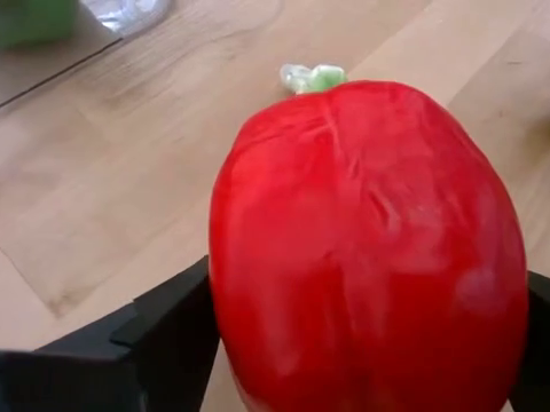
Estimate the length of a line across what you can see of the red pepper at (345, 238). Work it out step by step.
True span ≈ 6.4 cm
Edge pixels: (209, 238), (521, 238)
Apparent span = 521 − 209 = 312 px
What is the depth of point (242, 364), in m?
0.067
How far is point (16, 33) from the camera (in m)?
0.152
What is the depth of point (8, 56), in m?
0.177
